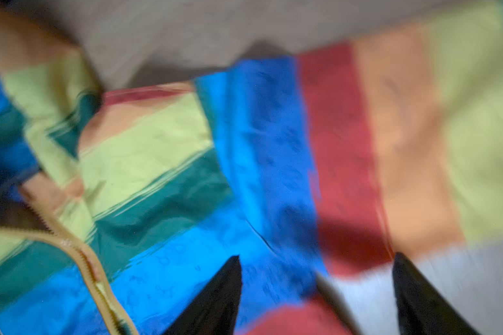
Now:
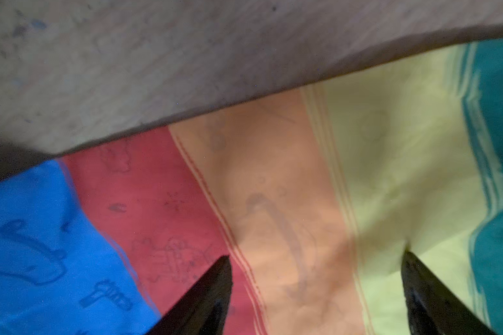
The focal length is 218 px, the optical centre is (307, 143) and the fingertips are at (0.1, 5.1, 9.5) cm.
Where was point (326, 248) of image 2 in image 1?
[424, 116]
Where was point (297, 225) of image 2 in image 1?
[408, 100]
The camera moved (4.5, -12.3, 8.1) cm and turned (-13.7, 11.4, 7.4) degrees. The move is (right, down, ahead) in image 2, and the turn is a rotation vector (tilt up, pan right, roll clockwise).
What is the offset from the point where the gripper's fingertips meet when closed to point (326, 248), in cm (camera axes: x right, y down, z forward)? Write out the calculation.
Match in image 1: (424, 116)
Lens distortion: small
Corrected for the turn = (424, 116) rotated by (13.7, -11.4, -7.4) degrees = (371, 53)
Disparity in y = 53 - 248 = -195 px
Pixels from centre = 53 - 143 = -90 px
Depth = (focal length * move down - pixels from centre * move ahead) / disparity = (218 * (-12.3) - (-90) * 8.1) / (-195) = (-2681.4 - (-729)) / (-195) = -1952.4 / (-195) = 10.0 cm
Right of the camera ~ 0.8 cm
Down from the camera ~ 4.5 cm
From the fingertips = (right, down, depth) - fingertips = (0.8, 4.5, 10.0) - (0.1, 5.1, 9.5) = (0.7, -0.6, 0.5) cm
Between the fingers? maybe
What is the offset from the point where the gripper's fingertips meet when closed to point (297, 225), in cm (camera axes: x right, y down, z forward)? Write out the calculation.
Match in image 1: (408, 100)
Lens distortion: small
Corrected for the turn = (408, 100) rotated by (13.7, -11.4, -7.4) degrees = (356, 37)
Disparity in y = 37 - 225 = -188 px
Pixels from centre = 37 - 143 = -106 px
Depth = (focal length * move down - pixels from centre * move ahead) / disparity = (218 * (-12.3) - (-106) * 8.1) / (-188) = (-2681.4 - (-858.6)) / (-188) = -1822.8 / (-188) = 9.7 cm
Right of the camera ~ -0.4 cm
Down from the camera ~ 3.4 cm
From the fingertips = (right, down, depth) - fingertips = (-0.4, 3.4, 9.7) - (0.1, 5.1, 9.5) = (-0.5, -1.7, 0.2) cm
Between the fingers? maybe
